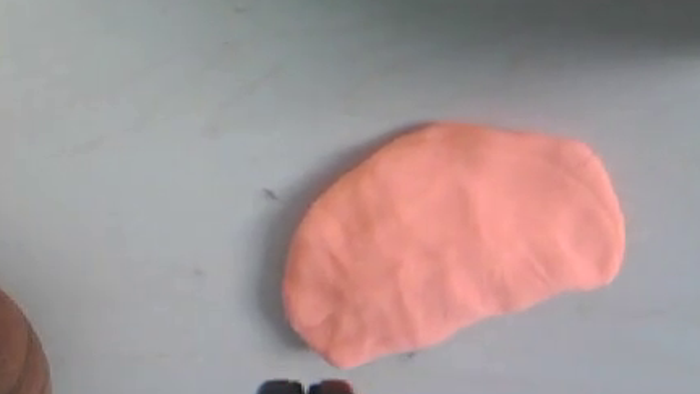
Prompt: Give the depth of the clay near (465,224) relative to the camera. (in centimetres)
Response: 17.3 cm.

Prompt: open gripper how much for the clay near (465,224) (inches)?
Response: 1.7 in.

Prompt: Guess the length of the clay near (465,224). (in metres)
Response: 0.075 m.

